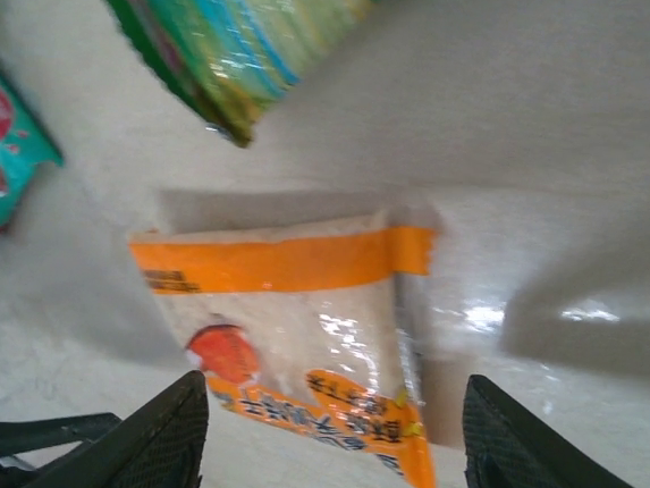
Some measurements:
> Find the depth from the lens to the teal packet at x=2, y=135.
Roughly 17.1 cm.
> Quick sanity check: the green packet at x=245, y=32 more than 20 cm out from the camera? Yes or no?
No.
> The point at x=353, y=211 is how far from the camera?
Roughly 11.0 cm.
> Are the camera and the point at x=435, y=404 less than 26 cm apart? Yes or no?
Yes.
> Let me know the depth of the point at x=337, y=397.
Roughly 11.9 cm.
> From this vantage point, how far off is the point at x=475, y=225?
Roughly 9.3 cm.
